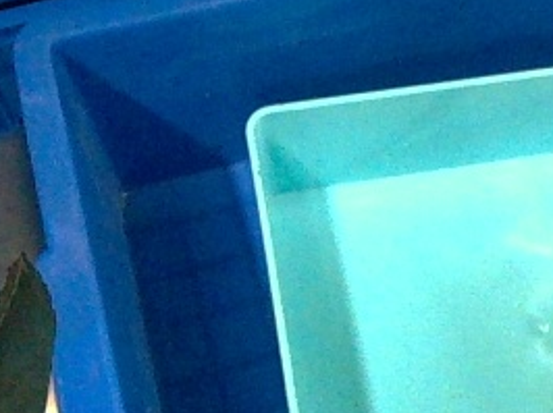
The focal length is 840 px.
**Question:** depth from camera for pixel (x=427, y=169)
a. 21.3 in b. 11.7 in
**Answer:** a

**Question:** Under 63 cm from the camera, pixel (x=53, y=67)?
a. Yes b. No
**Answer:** a

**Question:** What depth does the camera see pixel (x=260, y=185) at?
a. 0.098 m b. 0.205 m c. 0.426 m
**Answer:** c

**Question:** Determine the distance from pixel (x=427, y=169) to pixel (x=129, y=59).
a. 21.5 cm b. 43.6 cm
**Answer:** a

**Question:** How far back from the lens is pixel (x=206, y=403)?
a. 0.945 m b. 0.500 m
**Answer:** b

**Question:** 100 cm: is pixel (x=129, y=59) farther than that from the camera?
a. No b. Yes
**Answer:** a

